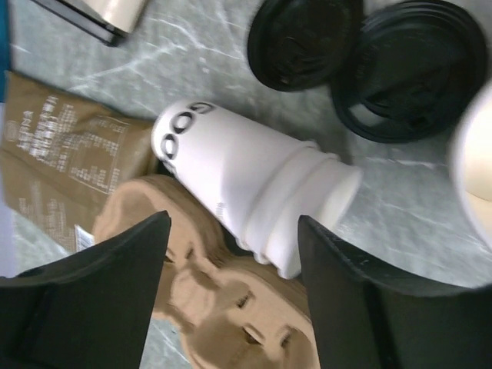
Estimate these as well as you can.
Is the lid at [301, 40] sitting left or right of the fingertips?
Right
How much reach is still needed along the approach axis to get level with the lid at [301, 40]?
0.146 meters
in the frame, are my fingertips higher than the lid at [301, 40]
No
